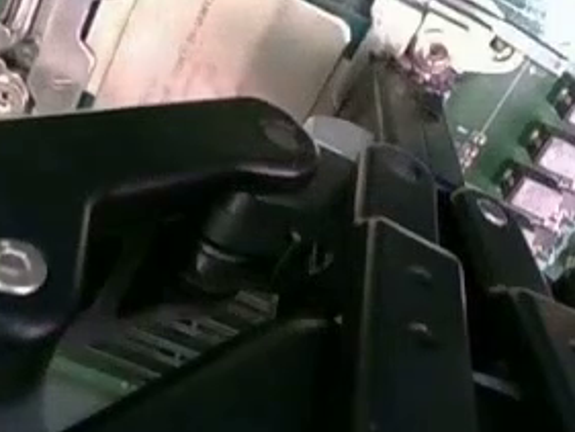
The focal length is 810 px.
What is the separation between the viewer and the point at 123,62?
15.1 centimetres

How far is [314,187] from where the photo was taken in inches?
4.48

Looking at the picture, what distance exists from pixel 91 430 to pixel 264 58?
0.311ft

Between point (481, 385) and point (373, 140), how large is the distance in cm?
5.3

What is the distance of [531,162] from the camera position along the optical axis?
0.534 feet

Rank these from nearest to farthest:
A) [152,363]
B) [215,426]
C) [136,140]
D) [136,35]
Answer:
[215,426] → [136,140] → [136,35] → [152,363]

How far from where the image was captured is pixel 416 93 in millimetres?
151

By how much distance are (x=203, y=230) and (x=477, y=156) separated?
0.078 m

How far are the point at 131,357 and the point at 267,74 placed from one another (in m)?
0.081

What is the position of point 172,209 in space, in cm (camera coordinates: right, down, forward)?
(-1.4, -0.1, 9.9)

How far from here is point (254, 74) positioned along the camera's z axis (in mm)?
151

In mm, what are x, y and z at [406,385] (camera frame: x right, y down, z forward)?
(11, 16, 75)

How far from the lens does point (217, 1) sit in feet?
0.473

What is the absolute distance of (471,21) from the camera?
150mm

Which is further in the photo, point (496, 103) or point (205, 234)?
point (496, 103)

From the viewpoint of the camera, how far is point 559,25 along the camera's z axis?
150 millimetres

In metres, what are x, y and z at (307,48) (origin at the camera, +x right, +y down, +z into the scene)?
(0.004, -0.031, 0.148)

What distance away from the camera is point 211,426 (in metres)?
0.072

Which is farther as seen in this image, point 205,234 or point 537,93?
point 537,93

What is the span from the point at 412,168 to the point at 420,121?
2.3 cm

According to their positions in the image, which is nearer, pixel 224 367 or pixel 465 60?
pixel 224 367

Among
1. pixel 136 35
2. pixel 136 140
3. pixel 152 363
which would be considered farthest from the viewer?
pixel 152 363
